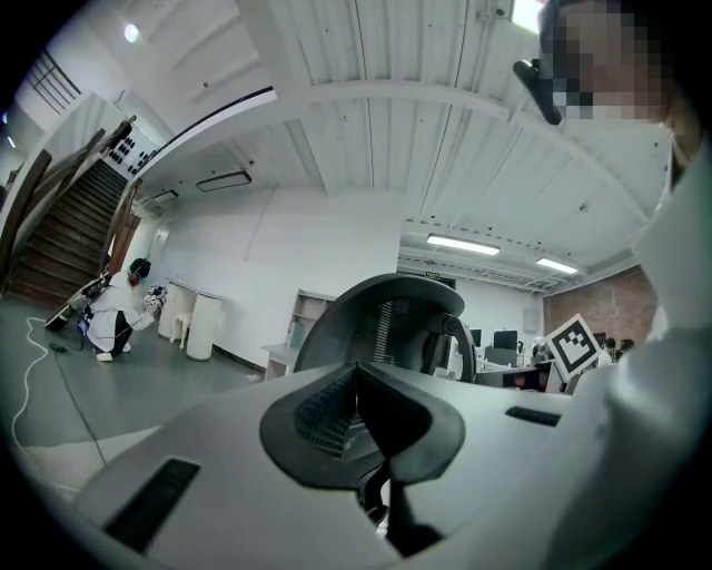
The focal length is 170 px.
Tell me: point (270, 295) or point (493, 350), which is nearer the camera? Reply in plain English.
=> Of point (270, 295) and point (493, 350), the lower depth value goes to point (270, 295).
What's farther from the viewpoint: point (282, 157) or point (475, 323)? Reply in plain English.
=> Of point (282, 157) and point (475, 323), the one farther from the camera is point (475, 323).
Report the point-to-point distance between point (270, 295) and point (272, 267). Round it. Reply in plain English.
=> distance from point (270, 295) to point (272, 267) is roughly 0.4 m
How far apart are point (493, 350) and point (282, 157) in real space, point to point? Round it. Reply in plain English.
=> The 3D distance between point (493, 350) and point (282, 157) comes to 4.3 m.
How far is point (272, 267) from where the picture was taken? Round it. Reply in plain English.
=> Measured from the camera, point (272, 267) is 2.0 m away.
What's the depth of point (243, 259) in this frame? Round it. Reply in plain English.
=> The depth of point (243, 259) is 2.1 m.
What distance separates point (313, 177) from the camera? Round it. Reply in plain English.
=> The z-distance from the camera to point (313, 177) is 2.1 m.
